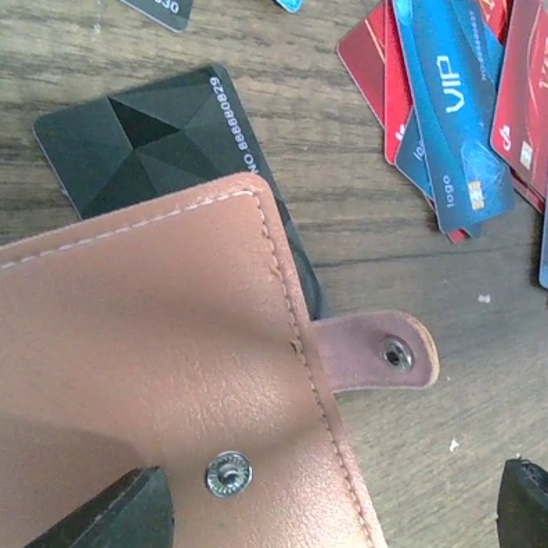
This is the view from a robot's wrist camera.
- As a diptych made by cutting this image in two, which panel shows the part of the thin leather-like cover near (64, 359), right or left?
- Left
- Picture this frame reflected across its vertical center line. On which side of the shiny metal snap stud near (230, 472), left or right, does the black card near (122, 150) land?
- Right
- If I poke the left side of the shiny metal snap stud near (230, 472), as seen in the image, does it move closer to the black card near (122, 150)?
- No
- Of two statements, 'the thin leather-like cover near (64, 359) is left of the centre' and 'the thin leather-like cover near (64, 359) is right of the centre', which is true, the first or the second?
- The first
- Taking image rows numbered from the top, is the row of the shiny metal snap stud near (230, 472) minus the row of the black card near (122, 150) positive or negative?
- Positive
